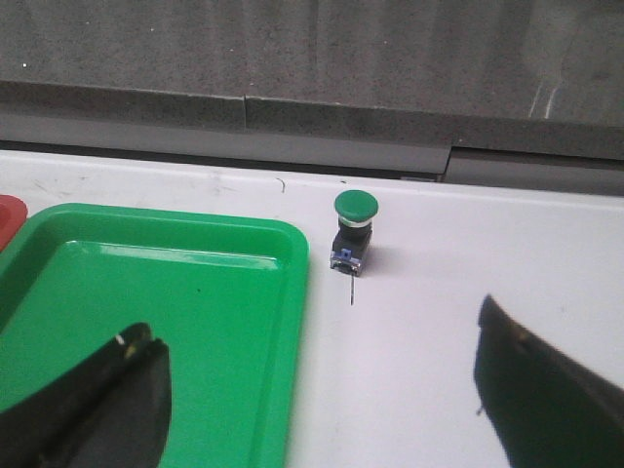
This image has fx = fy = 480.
Would the red tray at pixel (16, 205) be on the right or left hand side of a person looking over the camera's shoulder?
left

Which way should the wrist camera pan, right or left, to push the red tray at pixel (16, 205) out of the image soonest?
right

